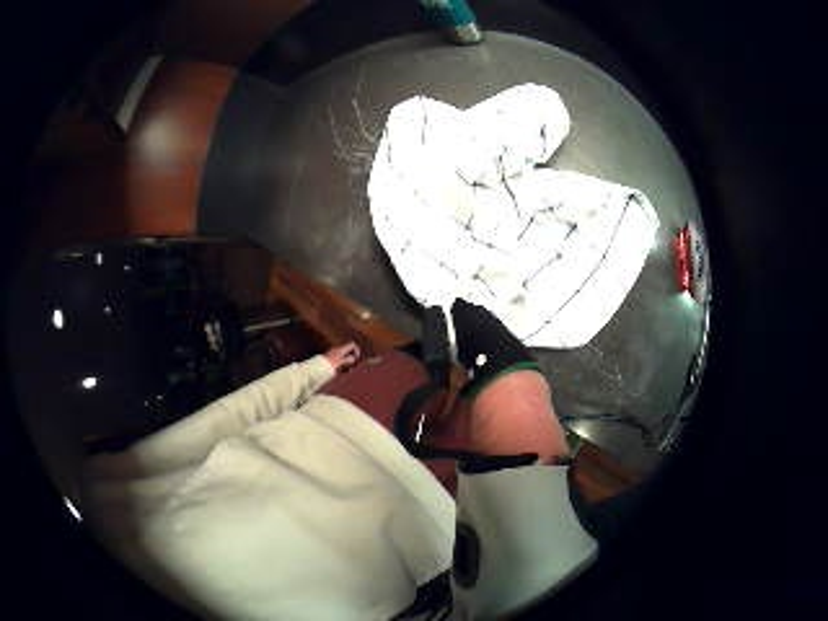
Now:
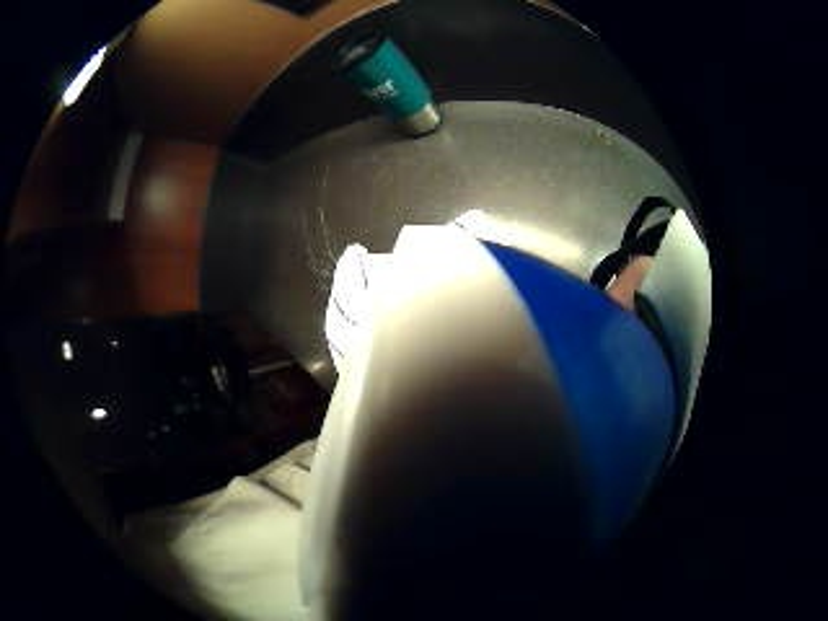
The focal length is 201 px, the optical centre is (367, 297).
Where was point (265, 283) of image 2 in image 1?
[274, 200]
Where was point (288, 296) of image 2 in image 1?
[303, 202]
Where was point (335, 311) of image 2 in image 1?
[383, 167]
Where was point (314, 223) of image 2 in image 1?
[345, 118]
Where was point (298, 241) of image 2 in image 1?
[323, 140]
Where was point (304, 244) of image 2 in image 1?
[330, 141]
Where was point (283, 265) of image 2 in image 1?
[300, 171]
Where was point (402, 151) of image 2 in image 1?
[450, 52]
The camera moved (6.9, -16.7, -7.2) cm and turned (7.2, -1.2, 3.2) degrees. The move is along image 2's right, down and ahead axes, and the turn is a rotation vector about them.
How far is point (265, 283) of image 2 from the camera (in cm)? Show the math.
In image 1: (274, 200)
Lens distortion: too large to triangulate
Depth ≈ 66.7 cm
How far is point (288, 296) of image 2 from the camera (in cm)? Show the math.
In image 1: (303, 202)
Lens distortion: too large to triangulate
Depth ≈ 56.1 cm
